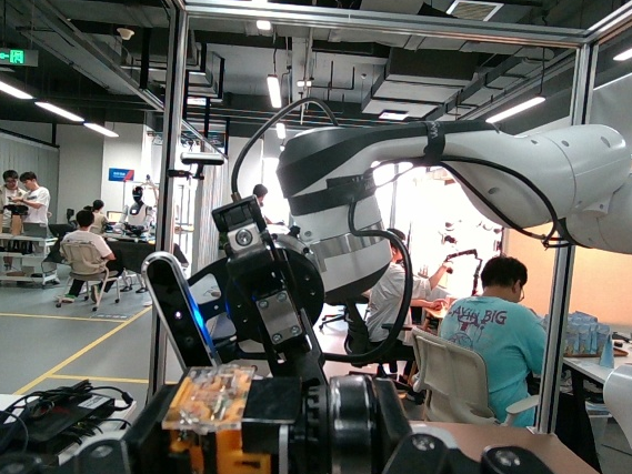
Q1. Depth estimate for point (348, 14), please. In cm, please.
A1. 120 cm

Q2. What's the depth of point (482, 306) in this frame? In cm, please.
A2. 217 cm

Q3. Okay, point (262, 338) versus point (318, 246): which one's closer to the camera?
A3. point (262, 338)

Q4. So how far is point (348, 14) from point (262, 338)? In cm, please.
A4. 114 cm

